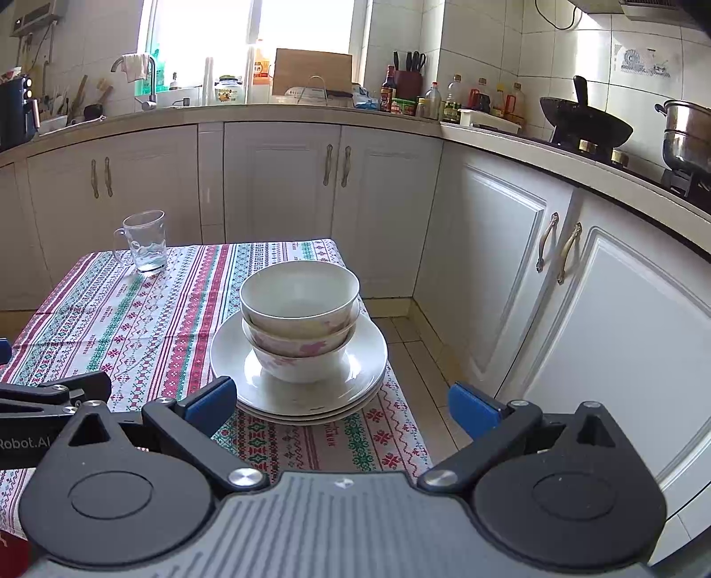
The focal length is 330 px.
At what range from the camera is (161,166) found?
0.899 meters

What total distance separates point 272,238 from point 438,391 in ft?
2.615

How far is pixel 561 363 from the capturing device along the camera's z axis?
621 millimetres

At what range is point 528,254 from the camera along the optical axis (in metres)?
0.706

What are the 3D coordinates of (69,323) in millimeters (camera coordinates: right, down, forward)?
(-426, 26, 378)

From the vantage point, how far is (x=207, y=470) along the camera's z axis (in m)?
0.057

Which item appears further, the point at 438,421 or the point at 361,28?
the point at 361,28

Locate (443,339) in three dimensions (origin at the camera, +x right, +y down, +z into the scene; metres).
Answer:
(0.355, 0.118, 1.156)

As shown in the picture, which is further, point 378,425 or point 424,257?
point 424,257

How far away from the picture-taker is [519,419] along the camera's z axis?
0.082 meters

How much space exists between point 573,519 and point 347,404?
25.1 cm

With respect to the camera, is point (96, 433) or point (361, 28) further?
point (361, 28)

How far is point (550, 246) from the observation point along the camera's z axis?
0.623 m

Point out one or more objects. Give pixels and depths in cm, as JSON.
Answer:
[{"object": "stacked white plates", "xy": [356, 368], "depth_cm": 33.0}, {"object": "round white bowls", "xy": [300, 307], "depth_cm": 33.5}]

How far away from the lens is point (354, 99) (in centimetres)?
126.4

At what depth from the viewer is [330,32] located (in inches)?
46.68

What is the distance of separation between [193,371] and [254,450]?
12.8 cm

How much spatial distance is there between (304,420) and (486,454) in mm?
222
